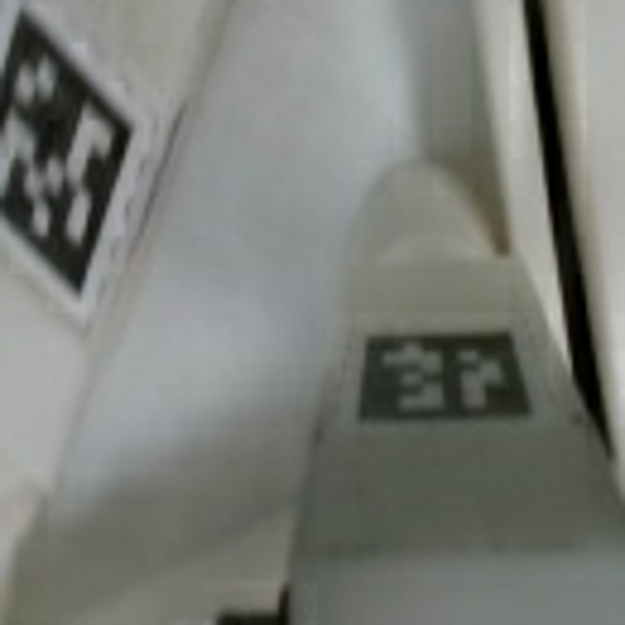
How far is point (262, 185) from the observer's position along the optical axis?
0.159 metres

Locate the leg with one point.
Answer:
(459, 507)

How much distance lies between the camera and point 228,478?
0.568 feet

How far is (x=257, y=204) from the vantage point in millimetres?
160

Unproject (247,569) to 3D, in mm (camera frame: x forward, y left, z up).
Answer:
(169, 14, -31)

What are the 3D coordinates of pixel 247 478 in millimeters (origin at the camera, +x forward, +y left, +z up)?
(173, 14, -21)

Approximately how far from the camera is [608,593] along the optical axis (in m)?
0.062

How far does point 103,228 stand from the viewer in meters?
0.135

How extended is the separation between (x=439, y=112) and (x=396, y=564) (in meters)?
0.097

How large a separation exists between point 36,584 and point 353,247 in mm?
85

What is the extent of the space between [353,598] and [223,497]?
0.113 m

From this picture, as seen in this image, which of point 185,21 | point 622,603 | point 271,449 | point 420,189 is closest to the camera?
point 622,603

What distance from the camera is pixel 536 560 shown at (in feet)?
0.204

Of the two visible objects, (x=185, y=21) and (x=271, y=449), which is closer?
(x=185, y=21)

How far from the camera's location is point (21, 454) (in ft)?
0.472

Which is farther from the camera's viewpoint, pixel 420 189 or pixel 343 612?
pixel 420 189

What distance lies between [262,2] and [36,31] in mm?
42

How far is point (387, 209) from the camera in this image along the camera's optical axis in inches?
6.00
